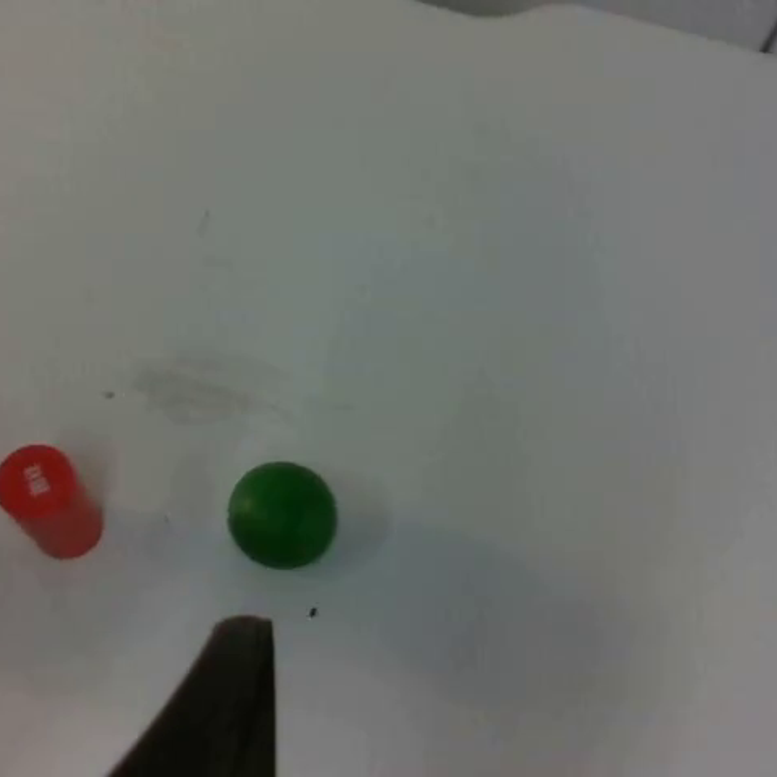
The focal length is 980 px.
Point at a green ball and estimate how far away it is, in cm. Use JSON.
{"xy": [280, 502], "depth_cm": 38.4}
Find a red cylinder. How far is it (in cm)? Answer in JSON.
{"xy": [39, 492], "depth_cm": 35.7}
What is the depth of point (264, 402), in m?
0.444
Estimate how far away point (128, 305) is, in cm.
46.2
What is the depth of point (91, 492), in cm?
42.2
